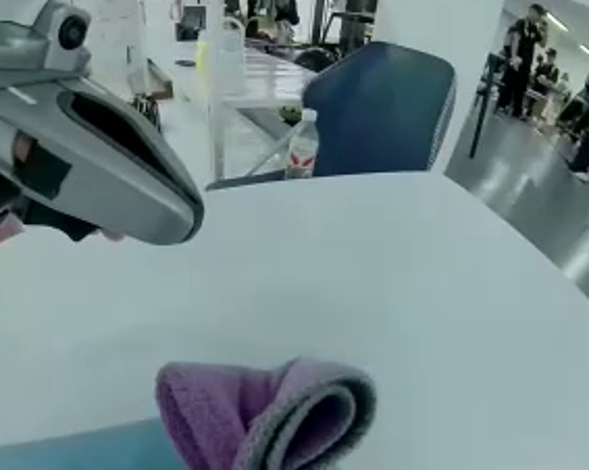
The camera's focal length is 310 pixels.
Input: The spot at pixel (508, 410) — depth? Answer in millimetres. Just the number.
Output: 185
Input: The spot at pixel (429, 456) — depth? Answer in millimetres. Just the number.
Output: 153
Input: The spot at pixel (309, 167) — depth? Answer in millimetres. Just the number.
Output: 766
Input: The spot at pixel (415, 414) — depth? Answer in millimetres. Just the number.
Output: 175
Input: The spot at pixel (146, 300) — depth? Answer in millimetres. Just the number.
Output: 222
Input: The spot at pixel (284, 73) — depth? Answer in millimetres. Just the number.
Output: 1348
